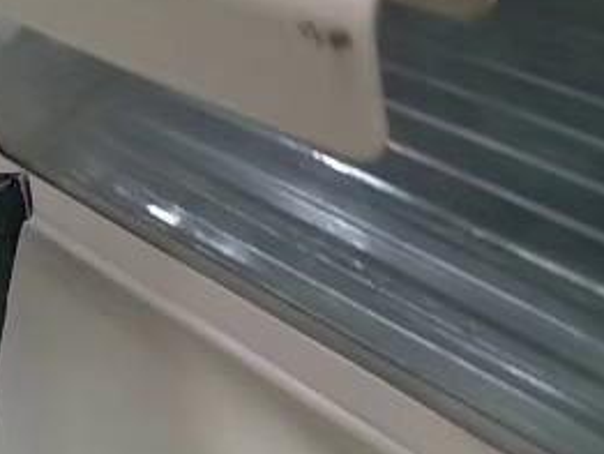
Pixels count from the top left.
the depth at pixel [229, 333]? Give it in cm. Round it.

23 cm.

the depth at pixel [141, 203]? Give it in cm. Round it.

25 cm.

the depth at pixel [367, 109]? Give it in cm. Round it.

9 cm.

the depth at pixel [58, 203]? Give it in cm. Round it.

26 cm.

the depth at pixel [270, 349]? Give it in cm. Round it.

22 cm.

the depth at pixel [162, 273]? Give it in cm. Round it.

24 cm.

